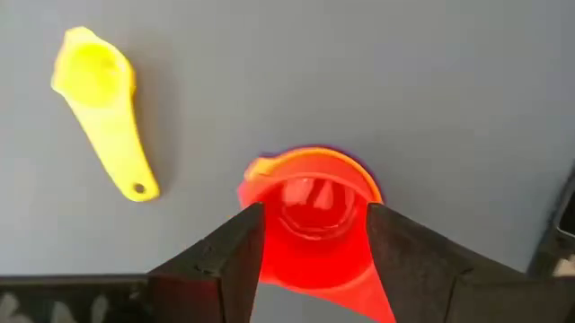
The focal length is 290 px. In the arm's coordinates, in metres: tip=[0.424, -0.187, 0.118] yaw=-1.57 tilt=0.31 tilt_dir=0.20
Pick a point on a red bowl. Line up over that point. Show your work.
Red bowl: at (313, 208)
Going straight down, the gripper lands at: (314, 187)
Error right in the picture ≈ -0.001 m
Error up in the picture ≈ -0.014 m
Picture right, in the arm's axes = (cos(yaw), sin(yaw)) = (cos(-1.57), sin(-1.57)) = (0.001, -1.000)
Picture up, in the arm's axes = (-sin(yaw), cos(yaw)) = (1.000, 0.001)
Move = error right * picture right + error up * picture up = -0.001 * (0.001, -1.000) + (-0.014) * (1.000, 0.001) = (-0.014, 0.001) m
Target = tip + move = (0.424, -0.187) + (-0.014, 0.001) = (0.410, -0.186) m
Distance to move = sqrt((-0.014)^2 + 0.001^2) = 0.014 m
Lined up before moving (within 0.02 m)? 0.014 < 0.02, so yes
